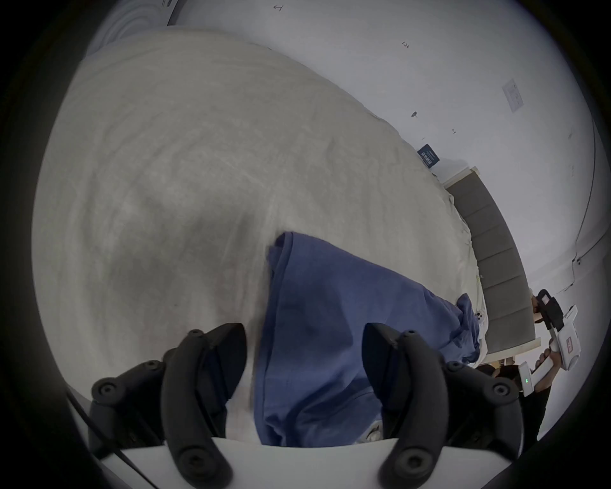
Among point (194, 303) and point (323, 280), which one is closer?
point (194, 303)

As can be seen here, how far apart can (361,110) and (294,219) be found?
70.3 cm

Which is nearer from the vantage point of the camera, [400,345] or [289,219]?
[400,345]

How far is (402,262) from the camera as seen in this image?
10.17 inches

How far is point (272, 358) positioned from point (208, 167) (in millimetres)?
163

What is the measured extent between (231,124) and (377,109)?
1.03 m

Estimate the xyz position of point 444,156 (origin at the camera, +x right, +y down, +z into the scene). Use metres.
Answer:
(0.964, -0.616, 0.916)

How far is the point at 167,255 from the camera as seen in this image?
0.10 metres

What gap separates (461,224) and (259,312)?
1141 millimetres

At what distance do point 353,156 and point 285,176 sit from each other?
0.586 ft

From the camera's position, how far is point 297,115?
25.2cm

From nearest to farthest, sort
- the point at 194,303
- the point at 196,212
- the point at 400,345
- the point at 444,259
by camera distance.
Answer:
the point at 400,345
the point at 194,303
the point at 196,212
the point at 444,259

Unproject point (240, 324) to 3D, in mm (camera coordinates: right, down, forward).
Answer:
(-41, 50, 101)

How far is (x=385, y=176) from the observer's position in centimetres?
34.4

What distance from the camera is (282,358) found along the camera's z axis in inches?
4.20

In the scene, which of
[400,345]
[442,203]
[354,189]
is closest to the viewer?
[400,345]

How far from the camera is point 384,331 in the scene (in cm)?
9.1

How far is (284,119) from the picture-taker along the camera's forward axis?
227mm

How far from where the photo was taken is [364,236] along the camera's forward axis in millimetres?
219

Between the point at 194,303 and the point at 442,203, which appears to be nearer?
the point at 194,303

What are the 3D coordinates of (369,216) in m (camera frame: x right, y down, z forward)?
(0.090, -0.040, 0.244)

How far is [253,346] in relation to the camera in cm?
10.7

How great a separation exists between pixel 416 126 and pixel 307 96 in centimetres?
92.6
